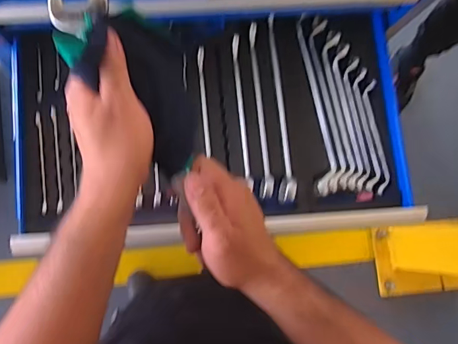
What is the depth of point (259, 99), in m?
0.668
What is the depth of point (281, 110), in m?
0.666
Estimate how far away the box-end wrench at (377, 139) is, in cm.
68.9
